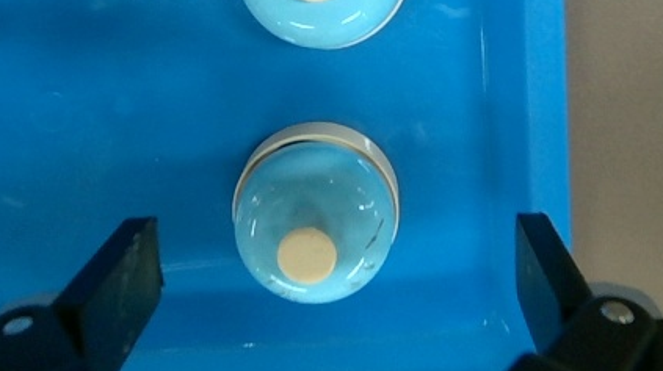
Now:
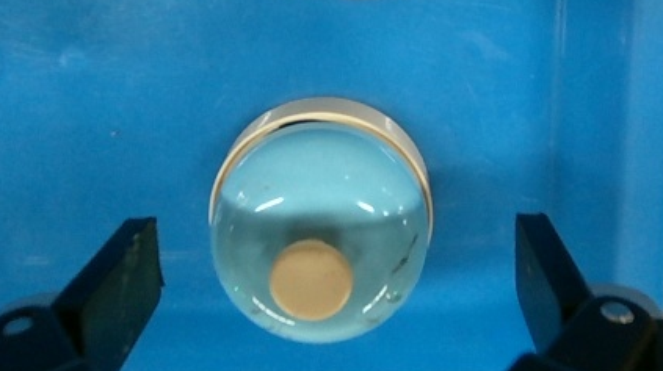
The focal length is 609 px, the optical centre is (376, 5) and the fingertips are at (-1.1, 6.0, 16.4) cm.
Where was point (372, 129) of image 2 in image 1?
[348, 144]
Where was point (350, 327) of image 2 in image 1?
[338, 289]
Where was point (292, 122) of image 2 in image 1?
[289, 143]
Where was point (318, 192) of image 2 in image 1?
[309, 192]
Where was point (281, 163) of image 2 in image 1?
[282, 173]
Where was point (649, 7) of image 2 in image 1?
[537, 51]
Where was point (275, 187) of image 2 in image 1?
[278, 190]
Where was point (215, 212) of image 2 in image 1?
[237, 212]
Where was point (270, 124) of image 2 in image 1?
[273, 145]
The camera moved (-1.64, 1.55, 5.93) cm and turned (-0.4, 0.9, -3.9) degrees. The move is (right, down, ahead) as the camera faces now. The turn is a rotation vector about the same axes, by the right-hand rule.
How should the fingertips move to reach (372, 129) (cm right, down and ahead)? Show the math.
Match in image 1: (348, 144)
Lens distortion: small
With the camera's turn undone = (348, 144) rotated by (0.4, -0.9, 3.9) degrees = (329, 137)
Parallax in x = 329 − 372 = -43 px
Pixels from centre = 329 − 376 = -47 px
Depth = (focal length × move right − pixels from centre × move ahead) ÷ parallax = (609 × (-1.64) − (-47) × 5.93) ÷ (-43) = (-998.76 − (-278.71)) ÷ (-43) = -720.05 ÷ (-43) = 16.7 cm
Right of the camera = (x − centre x) × depth ÷ focal length = (372 − 376) × 16.7 ÷ 609 = -0.1 cm
Down from the camera = (y − centre y) × depth ÷ focal length = (129 − 5) × 16.7 ÷ 609 = 3.4 cm
From the fingertips = (right, down, depth) − fingertips = (-0.1, 3.4, 16.7) − (-1.1, 6.0, 16.4) = (1.0, -2.6, 0.3) cm
Is that point where the fingertips would close? no
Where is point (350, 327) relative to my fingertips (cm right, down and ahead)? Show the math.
Match in image 1: (338, 289)
Lens distortion: small
With the camera's turn undone = (338, 289) rotated by (0.4, -0.9, 3.9) degrees = (309, 281)
Parallax in y = 281 − 327 = -46 px
Pixels from centre = 281 − 5 = 276 px
Depth = (focal length × move down − pixels from centre × move ahead) ÷ parallax = (609 × 1.55 − 276 × 5.93) ÷ (-46) = (943.95 − 1636.68) ÷ (-46) = -692.73 ÷ (-46) = 15.1 cm
Right of the camera = (x − centre x) × depth ÷ focal length = (350 − 376) × 15.1 ÷ 609 = -0.6 cm
Down from the camera = (y − centre y) × depth ÷ focal length = (327 − 5) × 15.1 ÷ 609 = 8.0 cm
From the fingertips = (right, down, depth) − fingertips = (-0.6, 8.0, 15.1) − (-1.1, 6.0, 16.4) = (0.5, 2.0, -1.3) cm
Is that point where the fingertips would close? no
